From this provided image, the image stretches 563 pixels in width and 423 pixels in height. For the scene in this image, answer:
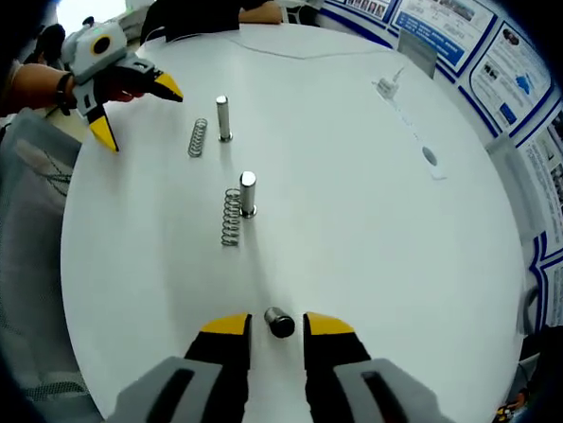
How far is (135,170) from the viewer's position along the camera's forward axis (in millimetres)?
187

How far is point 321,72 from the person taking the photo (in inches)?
12.85

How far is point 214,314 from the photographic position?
0.148 m

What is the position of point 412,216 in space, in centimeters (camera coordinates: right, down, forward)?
(17.1, 0.4, 22.2)

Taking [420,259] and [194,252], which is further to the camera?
[420,259]

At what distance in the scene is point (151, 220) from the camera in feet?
0.556

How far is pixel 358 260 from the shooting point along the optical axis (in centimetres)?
18.7

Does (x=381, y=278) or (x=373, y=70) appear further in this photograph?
(x=373, y=70)

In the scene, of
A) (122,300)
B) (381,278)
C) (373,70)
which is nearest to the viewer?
(122,300)

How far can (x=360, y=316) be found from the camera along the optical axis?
165 mm

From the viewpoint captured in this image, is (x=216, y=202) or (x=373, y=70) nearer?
(x=216, y=202)

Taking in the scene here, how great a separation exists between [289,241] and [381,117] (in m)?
0.282

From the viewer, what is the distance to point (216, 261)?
0.166m

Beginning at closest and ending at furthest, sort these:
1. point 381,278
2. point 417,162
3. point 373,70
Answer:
point 381,278, point 417,162, point 373,70

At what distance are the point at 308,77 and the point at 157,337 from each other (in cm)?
43.8

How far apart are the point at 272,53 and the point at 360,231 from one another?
1.341 feet

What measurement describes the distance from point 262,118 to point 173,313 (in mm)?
245

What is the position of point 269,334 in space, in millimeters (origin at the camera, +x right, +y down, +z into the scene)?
(-10, 106, 148)

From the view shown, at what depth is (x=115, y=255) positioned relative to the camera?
14.8 centimetres

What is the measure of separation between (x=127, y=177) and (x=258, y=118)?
0.181 metres

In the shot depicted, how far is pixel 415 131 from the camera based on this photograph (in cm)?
30.7

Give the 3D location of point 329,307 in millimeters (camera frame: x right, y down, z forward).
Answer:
(45, 88, 165)

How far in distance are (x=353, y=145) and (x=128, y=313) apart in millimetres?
329
